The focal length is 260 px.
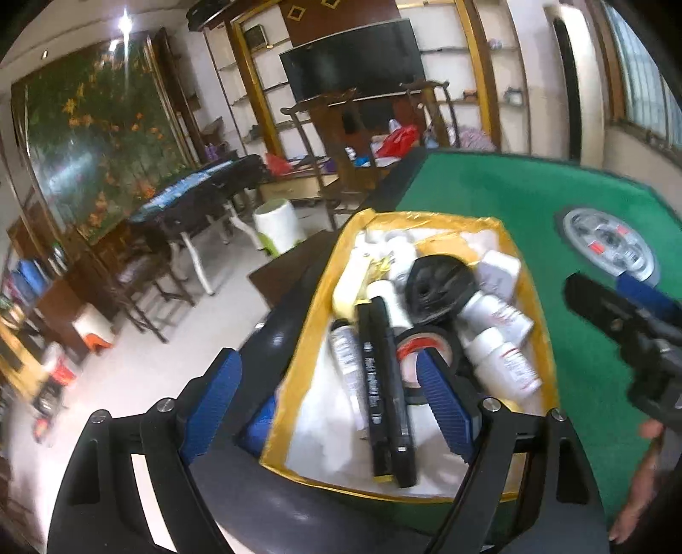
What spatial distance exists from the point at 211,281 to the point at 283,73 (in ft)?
6.851

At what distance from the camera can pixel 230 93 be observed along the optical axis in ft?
7.400

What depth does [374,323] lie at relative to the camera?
0.177 meters

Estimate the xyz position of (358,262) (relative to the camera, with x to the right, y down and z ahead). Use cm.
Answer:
(2.5, -1.5, 22.2)

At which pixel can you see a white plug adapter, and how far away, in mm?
(498, 272), 177 mm

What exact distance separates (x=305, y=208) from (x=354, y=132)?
87.0cm

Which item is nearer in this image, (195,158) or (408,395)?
(408,395)

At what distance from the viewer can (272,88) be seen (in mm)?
2103

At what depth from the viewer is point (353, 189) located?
123.3cm

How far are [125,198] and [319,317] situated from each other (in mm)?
2739

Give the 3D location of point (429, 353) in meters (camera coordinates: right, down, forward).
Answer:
(0.041, 0.029, 0.097)

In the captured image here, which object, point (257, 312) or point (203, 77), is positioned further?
point (203, 77)

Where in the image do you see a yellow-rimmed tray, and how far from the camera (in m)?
(541,344), 0.139 m

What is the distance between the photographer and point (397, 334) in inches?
7.23

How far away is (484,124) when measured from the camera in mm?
1560

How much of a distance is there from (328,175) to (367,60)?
3.567ft

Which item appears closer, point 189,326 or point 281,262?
point 281,262

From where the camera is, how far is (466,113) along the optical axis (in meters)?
1.627

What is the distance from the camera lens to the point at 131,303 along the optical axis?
47.91 inches

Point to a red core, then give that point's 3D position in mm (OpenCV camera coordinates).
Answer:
(406,347), at (55, 47, 175)

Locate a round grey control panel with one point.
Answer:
(605, 247)
